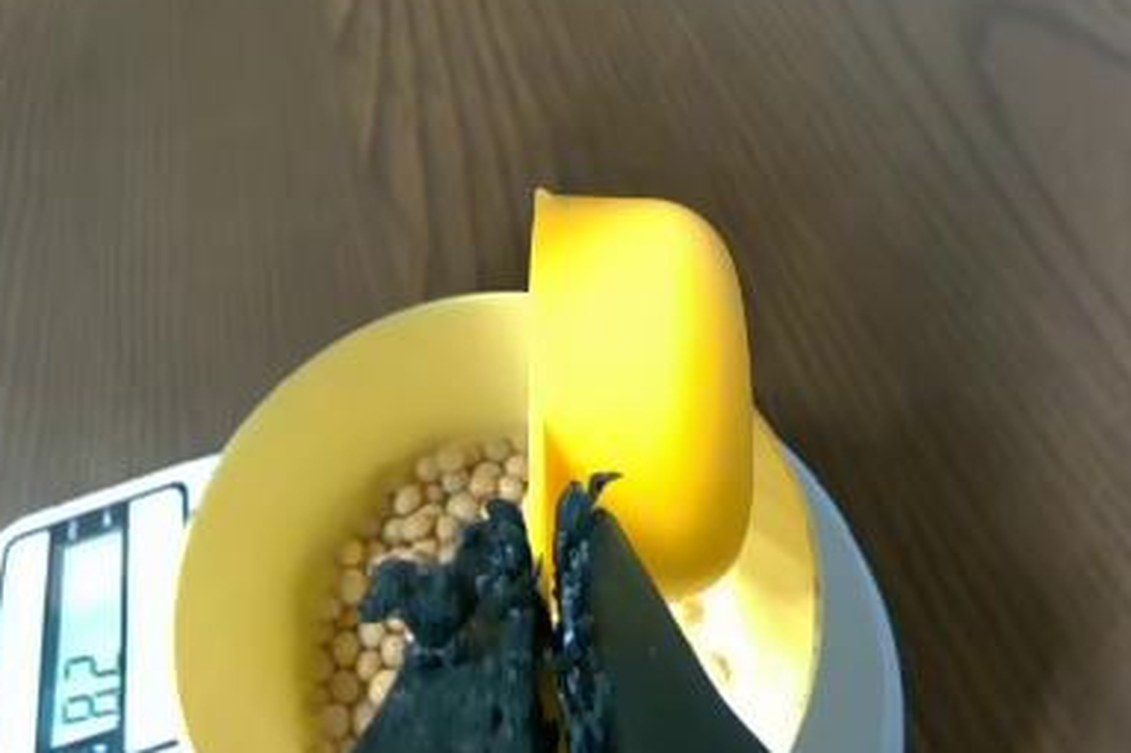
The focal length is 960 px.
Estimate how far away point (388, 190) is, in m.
0.35
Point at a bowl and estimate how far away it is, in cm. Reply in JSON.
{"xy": [414, 388], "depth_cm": 22.0}
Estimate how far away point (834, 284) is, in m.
0.30
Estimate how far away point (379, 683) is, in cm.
20.0
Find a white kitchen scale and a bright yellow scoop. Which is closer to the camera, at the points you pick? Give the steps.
White kitchen scale: at (72, 719), depth ≈ 22.9 cm
Bright yellow scoop: at (636, 317), depth ≈ 12.9 cm
Compare the depths: 12.9 < 22.9
Closer: bright yellow scoop
